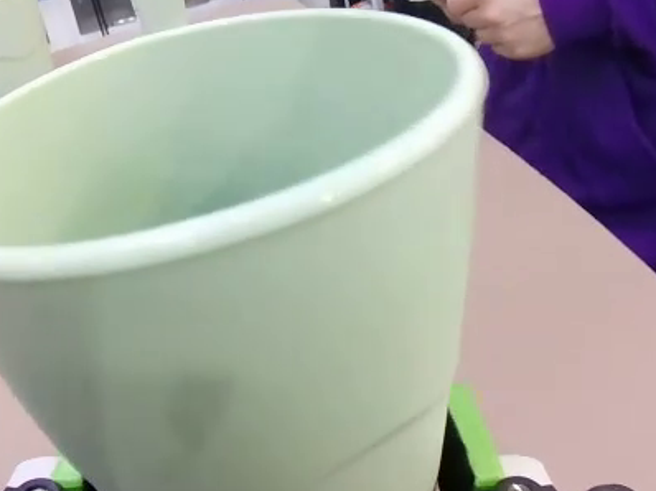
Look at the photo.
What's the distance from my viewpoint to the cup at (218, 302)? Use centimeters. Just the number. 5.5
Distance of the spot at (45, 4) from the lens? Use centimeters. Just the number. 358.8
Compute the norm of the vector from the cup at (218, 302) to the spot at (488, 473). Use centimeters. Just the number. 7.3
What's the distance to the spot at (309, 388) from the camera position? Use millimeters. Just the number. 65
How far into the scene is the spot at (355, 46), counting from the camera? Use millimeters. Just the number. 99
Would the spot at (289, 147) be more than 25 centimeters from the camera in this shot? no
